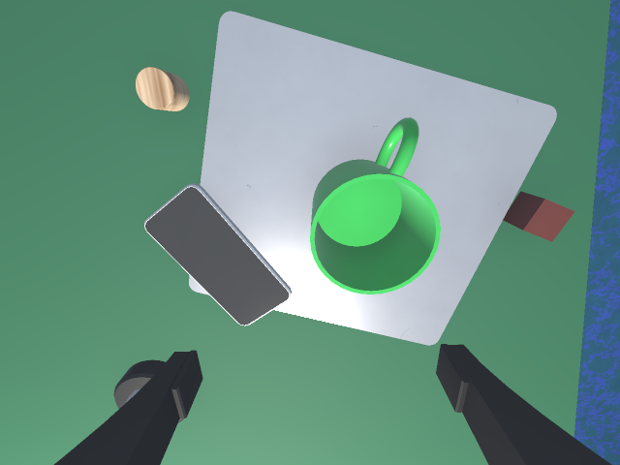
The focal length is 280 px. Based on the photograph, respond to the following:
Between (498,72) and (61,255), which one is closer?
(498,72)

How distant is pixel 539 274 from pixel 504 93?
18.3 cm

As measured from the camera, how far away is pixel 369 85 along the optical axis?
226 millimetres

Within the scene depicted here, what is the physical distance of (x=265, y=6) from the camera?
0.211 meters

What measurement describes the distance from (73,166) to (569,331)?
1.755 ft

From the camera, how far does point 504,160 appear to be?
0.798 ft

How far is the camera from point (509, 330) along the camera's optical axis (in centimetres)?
30.9

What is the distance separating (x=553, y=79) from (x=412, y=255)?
0.601ft

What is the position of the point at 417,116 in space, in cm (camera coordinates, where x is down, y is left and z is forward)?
(-9.7, -8.9, 23.3)

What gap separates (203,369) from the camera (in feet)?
1.120

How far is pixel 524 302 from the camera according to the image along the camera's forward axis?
0.296m

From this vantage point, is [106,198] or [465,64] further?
[106,198]

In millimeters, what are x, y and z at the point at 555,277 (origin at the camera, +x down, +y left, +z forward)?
(46, -251, 285)

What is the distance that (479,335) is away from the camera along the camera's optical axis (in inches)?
12.31

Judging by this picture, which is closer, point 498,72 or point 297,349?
point 498,72

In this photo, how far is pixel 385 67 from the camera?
0.725 ft

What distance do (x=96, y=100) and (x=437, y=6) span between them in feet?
0.932
